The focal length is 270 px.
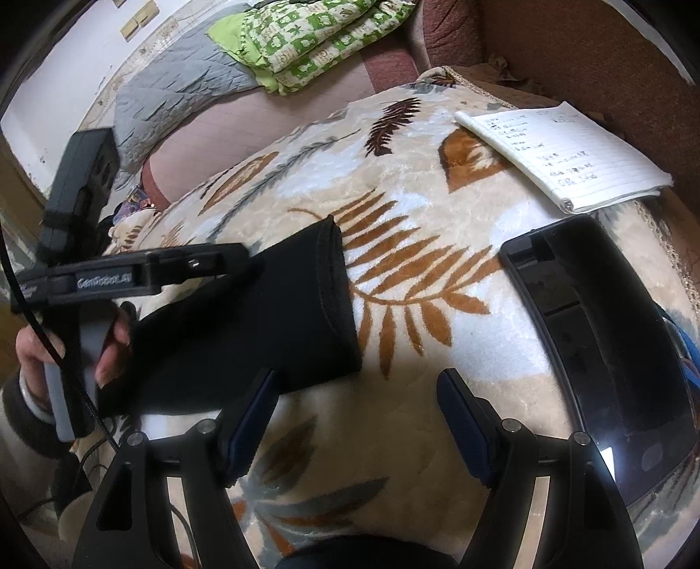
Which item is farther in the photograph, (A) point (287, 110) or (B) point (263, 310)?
(A) point (287, 110)

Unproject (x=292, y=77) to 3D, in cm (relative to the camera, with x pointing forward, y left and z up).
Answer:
(36.4, 12.0, 42.1)

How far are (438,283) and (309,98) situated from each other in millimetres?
519

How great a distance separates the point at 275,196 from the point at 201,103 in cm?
46.0

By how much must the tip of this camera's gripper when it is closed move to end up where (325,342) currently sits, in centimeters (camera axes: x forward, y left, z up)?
(-0.5, 1.6, 1.7)

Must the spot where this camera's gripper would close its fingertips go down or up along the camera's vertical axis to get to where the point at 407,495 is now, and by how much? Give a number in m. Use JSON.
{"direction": "down", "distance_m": 0.053}

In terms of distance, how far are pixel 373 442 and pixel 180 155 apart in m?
0.75

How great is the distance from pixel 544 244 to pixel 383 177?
0.15 m

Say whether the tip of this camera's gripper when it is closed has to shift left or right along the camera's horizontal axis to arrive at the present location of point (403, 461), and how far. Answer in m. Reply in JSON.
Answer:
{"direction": "right", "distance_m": 0.020}

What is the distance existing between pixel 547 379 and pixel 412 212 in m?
0.14

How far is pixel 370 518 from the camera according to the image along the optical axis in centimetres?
10.0

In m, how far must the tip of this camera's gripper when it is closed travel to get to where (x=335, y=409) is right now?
0.02

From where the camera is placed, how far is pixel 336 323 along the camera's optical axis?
0.418 feet

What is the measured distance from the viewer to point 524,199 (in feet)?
0.51

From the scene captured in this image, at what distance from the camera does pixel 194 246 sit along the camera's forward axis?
134 millimetres

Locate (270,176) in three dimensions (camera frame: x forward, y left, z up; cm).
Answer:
(33.4, 12.1, 17.6)

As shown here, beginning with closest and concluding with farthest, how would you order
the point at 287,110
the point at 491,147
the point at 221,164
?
the point at 491,147
the point at 287,110
the point at 221,164

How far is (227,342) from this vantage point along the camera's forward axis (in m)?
0.16

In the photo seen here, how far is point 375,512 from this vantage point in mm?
101

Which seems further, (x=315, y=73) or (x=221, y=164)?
(x=221, y=164)

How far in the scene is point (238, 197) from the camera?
13.51 inches

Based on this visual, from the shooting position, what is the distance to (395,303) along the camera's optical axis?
5.94 inches

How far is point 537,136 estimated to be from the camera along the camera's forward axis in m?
0.18

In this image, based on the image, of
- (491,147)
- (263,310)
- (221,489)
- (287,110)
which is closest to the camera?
(221,489)

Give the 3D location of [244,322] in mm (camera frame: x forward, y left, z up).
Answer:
(160, 71, -13)

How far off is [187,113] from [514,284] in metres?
0.73

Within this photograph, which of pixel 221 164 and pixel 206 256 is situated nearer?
pixel 206 256
